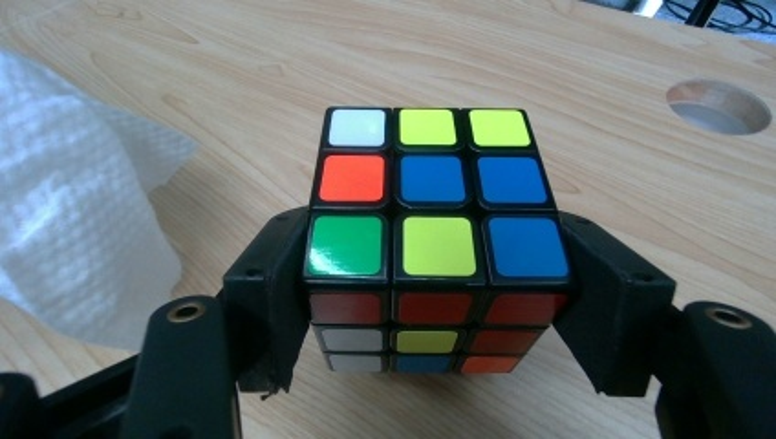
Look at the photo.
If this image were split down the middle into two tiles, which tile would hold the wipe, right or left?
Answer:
left
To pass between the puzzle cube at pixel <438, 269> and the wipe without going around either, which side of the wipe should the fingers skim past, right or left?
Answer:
right
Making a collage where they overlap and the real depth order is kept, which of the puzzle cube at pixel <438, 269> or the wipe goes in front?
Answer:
the puzzle cube
